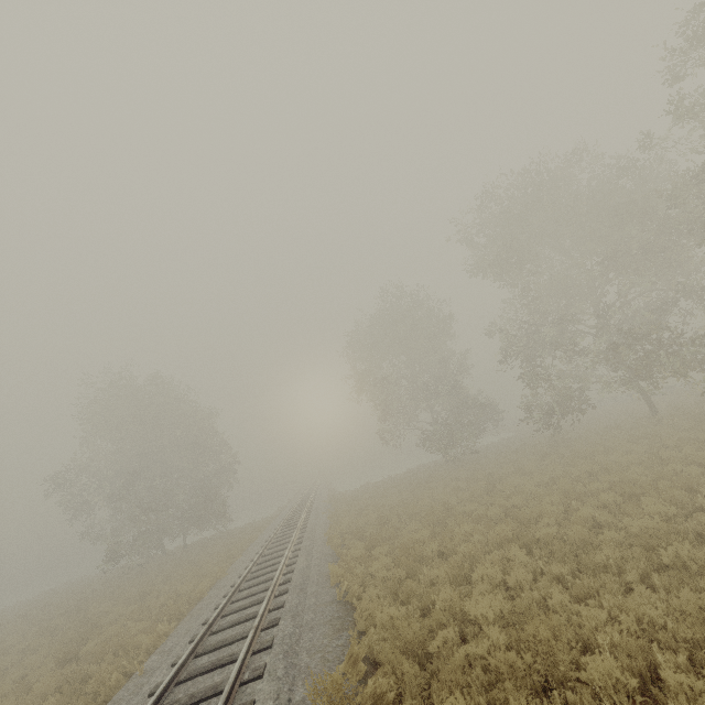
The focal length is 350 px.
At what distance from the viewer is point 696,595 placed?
17.2 ft

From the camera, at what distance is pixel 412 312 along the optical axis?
3469 centimetres

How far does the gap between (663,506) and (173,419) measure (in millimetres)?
33246

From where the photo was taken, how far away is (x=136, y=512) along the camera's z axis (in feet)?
87.4

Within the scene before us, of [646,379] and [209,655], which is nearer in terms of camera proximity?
[209,655]

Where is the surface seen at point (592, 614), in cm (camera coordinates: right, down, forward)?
(391, 427, 575)

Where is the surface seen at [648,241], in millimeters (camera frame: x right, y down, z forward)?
(14802, -5540, 17641)

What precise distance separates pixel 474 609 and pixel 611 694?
2479 millimetres

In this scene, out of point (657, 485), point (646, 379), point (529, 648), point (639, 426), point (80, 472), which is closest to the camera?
point (529, 648)

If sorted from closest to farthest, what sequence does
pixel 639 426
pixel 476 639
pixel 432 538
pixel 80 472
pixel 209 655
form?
pixel 476 639, pixel 209 655, pixel 432 538, pixel 639 426, pixel 80 472

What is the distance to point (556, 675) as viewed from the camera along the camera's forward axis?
192 inches

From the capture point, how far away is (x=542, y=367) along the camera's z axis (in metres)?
21.1

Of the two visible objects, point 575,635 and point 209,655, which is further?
point 209,655

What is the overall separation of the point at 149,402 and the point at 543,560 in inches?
1237

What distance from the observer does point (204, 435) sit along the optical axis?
33594 millimetres

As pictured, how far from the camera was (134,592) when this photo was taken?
2106cm

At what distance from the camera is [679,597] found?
5625 mm

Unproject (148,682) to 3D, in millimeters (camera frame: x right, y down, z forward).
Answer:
(-4678, 7553, 8070)

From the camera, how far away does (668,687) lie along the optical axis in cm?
424

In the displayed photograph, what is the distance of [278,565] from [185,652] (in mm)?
6517

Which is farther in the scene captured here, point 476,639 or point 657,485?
point 657,485
